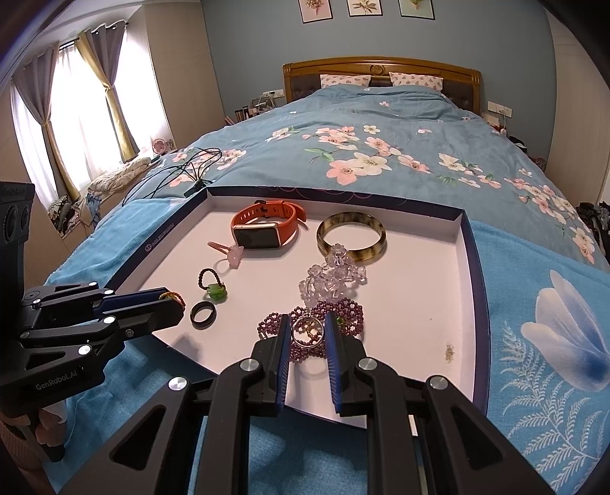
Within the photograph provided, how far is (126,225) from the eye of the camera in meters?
0.318

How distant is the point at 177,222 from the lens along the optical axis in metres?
0.241

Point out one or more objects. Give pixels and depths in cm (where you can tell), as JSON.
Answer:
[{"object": "pink charm", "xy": [229, 253], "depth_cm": 20.4}, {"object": "mottled bangle", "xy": [351, 236]}, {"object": "green-stone ring", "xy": [214, 288]}, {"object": "black ring", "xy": [203, 314]}, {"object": "purple beaded bracelet", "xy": [343, 310]}, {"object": "orange smartwatch", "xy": [263, 225], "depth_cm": 19.8}]

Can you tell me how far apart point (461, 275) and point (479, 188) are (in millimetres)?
412

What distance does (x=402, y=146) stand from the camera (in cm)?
62.4

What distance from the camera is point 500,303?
135 millimetres

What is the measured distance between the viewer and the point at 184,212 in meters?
0.249

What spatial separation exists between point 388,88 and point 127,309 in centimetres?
194.8

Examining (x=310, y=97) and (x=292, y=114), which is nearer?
(x=292, y=114)

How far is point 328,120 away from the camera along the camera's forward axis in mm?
750

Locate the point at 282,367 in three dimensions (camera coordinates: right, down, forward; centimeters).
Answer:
(-0.9, 3.9, 8.3)

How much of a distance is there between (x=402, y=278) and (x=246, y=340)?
0.124 meters

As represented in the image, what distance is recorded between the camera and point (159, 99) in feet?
4.989

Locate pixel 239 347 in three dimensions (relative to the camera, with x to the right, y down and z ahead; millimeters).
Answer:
(-45, 57, 146)

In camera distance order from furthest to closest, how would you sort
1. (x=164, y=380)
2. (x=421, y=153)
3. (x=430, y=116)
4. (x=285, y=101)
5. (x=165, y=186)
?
(x=285, y=101), (x=430, y=116), (x=165, y=186), (x=421, y=153), (x=164, y=380)

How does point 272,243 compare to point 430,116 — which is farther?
point 430,116

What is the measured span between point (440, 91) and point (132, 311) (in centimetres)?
205.5

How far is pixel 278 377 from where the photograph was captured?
0.077 metres
